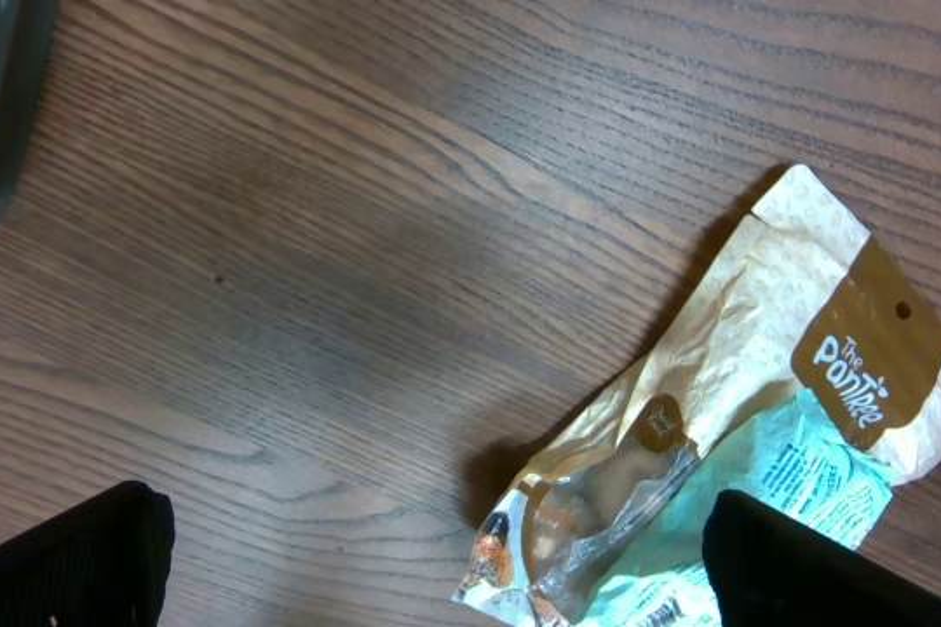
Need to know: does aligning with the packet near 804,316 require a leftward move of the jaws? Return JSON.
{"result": false}
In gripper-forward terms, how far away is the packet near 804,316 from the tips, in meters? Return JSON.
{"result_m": 0.126}
